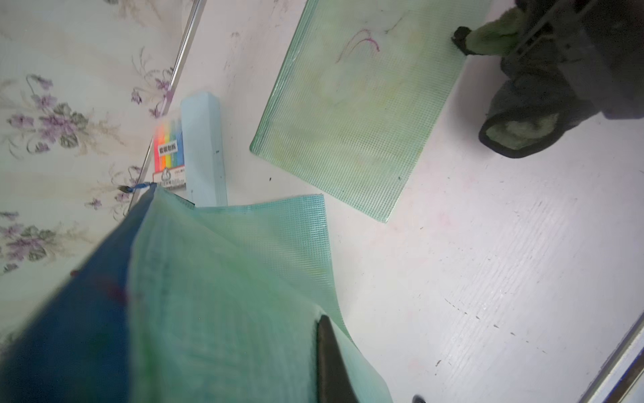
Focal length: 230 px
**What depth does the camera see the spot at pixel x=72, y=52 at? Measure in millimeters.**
331

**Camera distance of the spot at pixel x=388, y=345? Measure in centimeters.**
29

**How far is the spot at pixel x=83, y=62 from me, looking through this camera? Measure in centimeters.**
34

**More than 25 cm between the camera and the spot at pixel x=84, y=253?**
yep

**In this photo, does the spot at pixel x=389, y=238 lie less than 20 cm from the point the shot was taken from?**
nope

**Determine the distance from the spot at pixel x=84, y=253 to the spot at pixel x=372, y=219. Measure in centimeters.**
55

